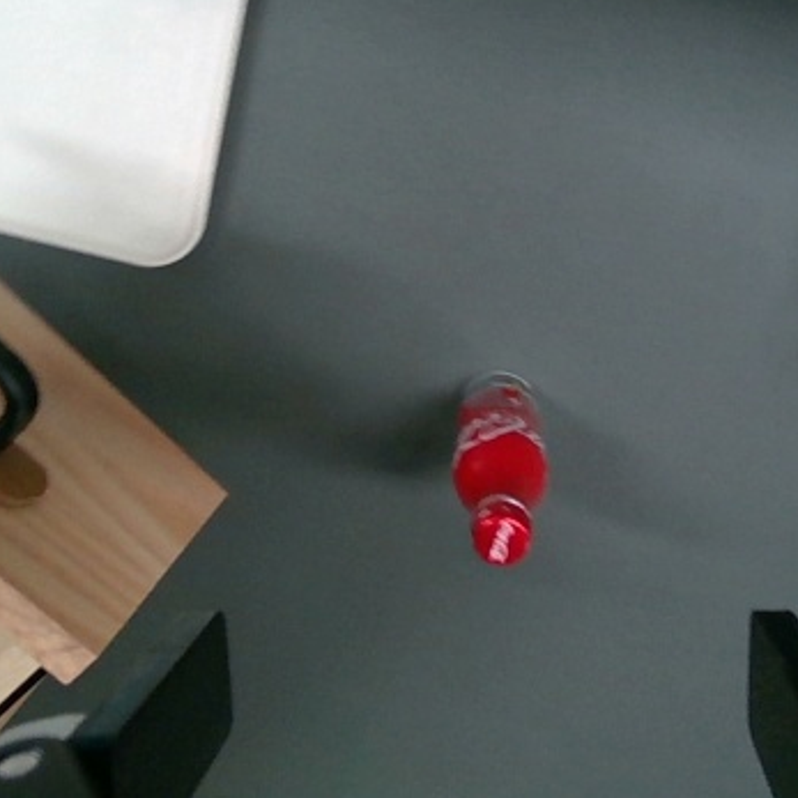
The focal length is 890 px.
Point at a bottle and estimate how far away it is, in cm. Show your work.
Pixel: (502, 467)
Endpoints: (454, 469), (548, 469)
Apparent span = 548 - 454 = 94 px
Actual span ~ 5.1 cm
Depth = focal length * actual span / apparent span = 890 * 5.1 / 94 = 48.3 cm
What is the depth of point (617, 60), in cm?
54.8
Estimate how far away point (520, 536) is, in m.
0.42
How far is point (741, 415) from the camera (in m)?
0.61
